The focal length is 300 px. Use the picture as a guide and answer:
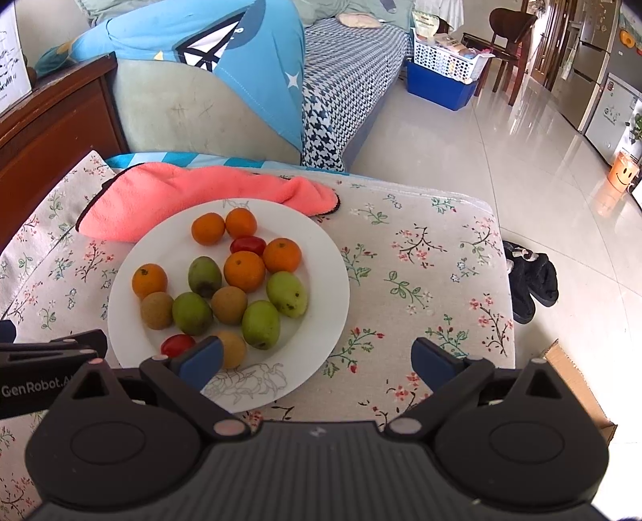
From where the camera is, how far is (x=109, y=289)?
0.240 metres

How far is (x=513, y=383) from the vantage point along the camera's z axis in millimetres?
70

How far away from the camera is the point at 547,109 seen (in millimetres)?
1979

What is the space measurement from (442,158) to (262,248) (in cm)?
103.3

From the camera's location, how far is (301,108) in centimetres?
34.5

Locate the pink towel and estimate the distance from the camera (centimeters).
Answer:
[181, 196], 28.6 centimeters

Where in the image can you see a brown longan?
(233, 348)

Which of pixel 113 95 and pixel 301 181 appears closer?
pixel 301 181

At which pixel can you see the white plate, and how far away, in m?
(333, 281), 0.241 m

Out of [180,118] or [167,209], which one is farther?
[180,118]

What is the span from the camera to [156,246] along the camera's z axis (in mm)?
257

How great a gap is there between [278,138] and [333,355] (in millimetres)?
283

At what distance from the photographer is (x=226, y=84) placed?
0.305 m

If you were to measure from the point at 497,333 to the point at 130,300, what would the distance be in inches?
12.81

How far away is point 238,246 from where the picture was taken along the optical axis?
248 mm

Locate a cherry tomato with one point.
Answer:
[177,345]

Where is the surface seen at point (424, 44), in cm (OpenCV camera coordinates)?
(57.7, -120.2, 117.5)

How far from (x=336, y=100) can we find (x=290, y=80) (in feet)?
0.829

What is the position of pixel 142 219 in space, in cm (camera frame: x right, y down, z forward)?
(-18.1, -5.2, 27.0)

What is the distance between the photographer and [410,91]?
1.461 metres

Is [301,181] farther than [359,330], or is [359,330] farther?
[301,181]
